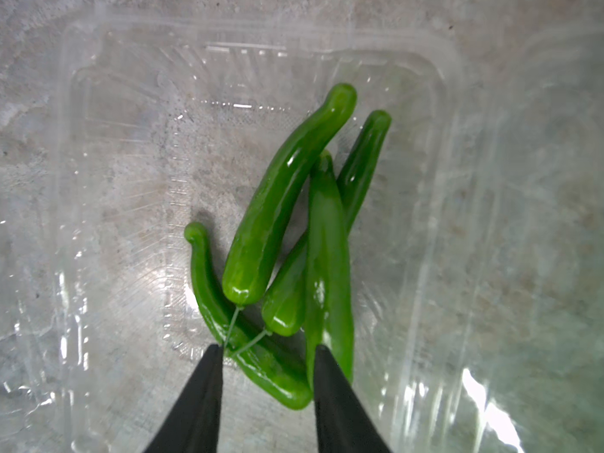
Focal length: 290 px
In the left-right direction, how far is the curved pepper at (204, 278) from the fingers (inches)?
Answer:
left 1.5
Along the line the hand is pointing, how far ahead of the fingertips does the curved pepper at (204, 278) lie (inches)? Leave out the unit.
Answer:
2.1
